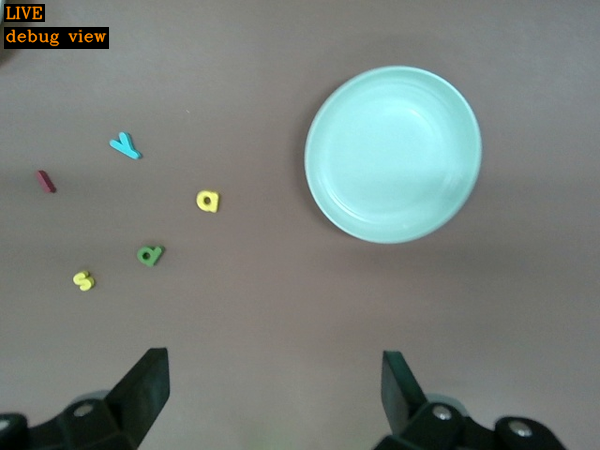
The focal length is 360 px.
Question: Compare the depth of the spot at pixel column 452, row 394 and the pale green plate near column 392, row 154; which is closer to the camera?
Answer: That's the pale green plate near column 392, row 154.

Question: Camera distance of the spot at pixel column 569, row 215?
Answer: I'd say 455 mm.

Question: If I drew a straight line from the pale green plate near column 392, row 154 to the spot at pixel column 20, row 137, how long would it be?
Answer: 446 mm or so.

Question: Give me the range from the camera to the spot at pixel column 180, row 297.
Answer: I'd say 498 mm.

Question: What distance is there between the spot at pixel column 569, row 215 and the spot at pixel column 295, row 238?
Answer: They're about 348 mm apart.

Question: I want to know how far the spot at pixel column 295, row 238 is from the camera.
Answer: Depth: 469 mm.

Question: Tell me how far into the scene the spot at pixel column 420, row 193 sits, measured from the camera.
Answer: The spot at pixel column 420, row 193 sits about 444 mm away.

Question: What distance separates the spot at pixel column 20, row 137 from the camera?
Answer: The camera is 431 mm from the spot at pixel column 20, row 137.

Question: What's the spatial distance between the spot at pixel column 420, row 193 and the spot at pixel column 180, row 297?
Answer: It's about 346 mm.

